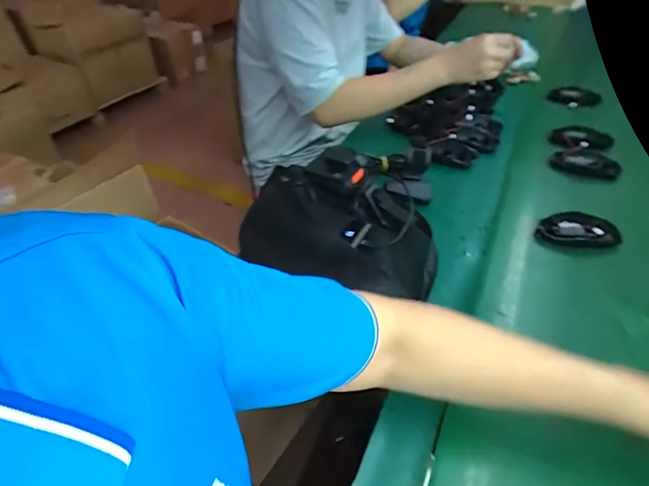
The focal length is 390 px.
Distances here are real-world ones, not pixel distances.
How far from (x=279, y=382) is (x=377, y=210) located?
0.345m

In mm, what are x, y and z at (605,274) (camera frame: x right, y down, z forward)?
(366, 41, 509)

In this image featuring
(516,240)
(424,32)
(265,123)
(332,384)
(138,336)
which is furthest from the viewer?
(424,32)

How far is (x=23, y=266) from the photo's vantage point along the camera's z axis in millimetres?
144

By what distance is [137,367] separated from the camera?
0.162m

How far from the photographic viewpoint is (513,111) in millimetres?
817

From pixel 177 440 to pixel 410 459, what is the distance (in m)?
0.231

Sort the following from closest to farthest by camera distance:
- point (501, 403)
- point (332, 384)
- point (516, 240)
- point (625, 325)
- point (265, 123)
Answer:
point (332, 384), point (501, 403), point (625, 325), point (516, 240), point (265, 123)

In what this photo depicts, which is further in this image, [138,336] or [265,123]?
[265,123]

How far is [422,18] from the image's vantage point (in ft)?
4.223

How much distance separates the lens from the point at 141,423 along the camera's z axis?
0.166 m

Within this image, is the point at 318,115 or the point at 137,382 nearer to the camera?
the point at 137,382

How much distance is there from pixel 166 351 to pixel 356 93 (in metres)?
0.668

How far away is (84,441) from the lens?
141 mm

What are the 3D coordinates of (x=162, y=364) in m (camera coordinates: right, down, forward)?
(-0.070, 0.053, 0.170)

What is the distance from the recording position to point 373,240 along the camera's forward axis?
20.17 inches

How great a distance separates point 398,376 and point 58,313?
0.241 metres

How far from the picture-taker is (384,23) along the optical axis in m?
1.001

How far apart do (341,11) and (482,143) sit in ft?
1.384

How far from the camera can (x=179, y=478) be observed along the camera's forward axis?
7.12 inches

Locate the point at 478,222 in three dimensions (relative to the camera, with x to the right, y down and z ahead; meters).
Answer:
(0.221, -0.030, 0.561)

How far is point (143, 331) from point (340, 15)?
0.861 metres
